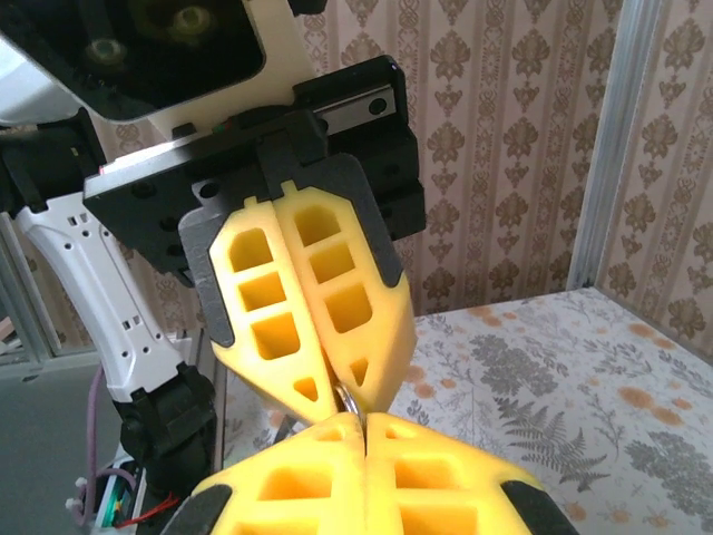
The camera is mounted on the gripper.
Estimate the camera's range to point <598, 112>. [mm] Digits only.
781

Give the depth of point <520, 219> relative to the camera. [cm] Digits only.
84.2

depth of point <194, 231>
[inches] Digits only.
4.4

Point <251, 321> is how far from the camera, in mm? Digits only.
106

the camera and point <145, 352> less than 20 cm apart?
no

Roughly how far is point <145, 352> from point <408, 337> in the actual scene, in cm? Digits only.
37.9

